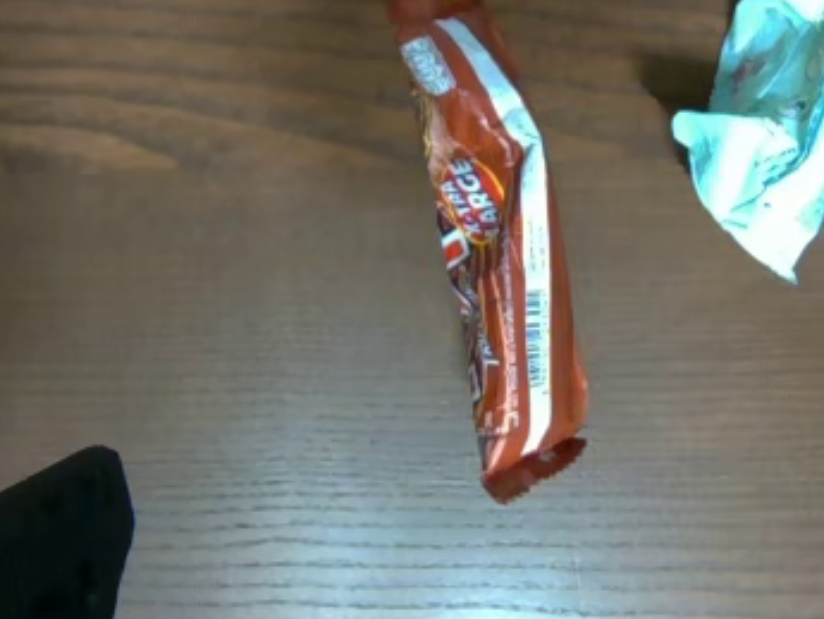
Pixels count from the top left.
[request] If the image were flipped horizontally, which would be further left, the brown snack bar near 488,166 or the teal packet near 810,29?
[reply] the teal packet
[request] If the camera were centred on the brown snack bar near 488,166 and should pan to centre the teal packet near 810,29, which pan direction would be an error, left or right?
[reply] left
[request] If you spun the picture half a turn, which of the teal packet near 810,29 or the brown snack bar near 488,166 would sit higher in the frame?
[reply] the brown snack bar
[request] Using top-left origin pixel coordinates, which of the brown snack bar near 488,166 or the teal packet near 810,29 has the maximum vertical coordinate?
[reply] the brown snack bar
